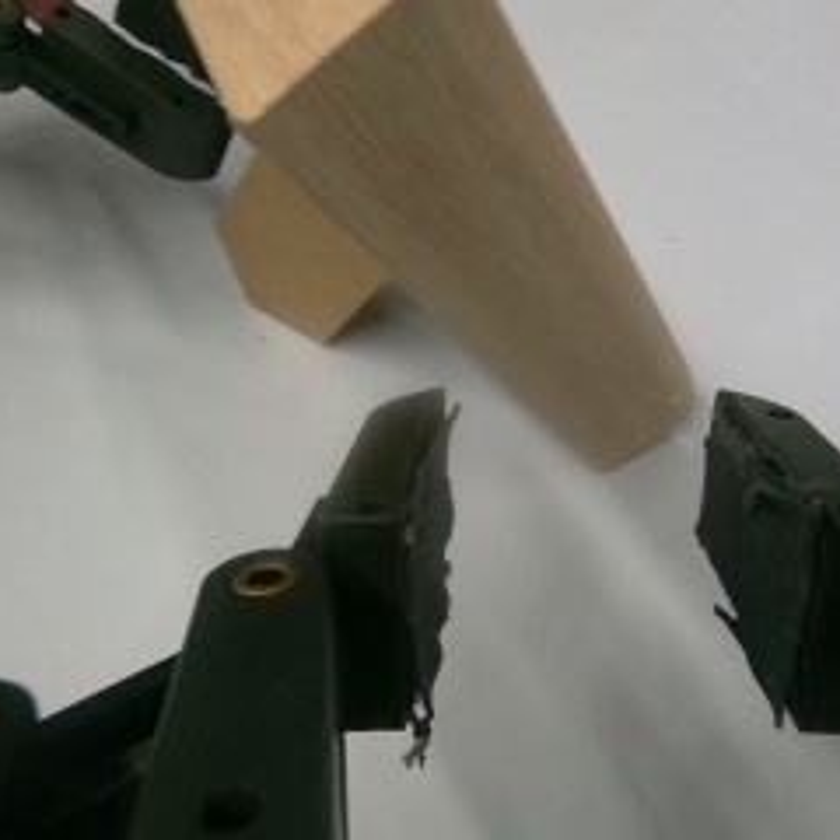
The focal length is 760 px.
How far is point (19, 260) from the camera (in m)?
0.23
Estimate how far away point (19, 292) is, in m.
0.22
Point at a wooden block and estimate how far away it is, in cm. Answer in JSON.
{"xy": [383, 92], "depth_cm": 7.9}
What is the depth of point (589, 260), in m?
0.12
